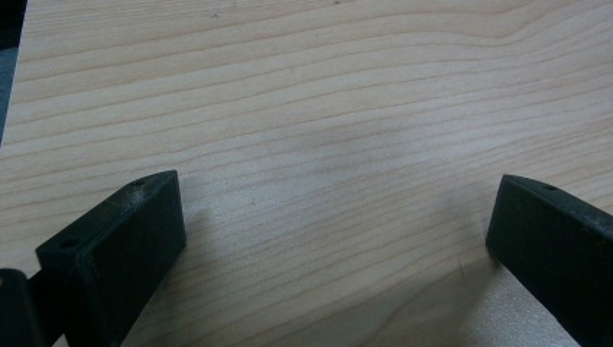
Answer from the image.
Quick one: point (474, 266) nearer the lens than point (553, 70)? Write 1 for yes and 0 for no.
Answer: 1
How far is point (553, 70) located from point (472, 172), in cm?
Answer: 6.7
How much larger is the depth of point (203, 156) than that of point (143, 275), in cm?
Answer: 4.5
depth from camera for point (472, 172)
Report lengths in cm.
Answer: 11.3
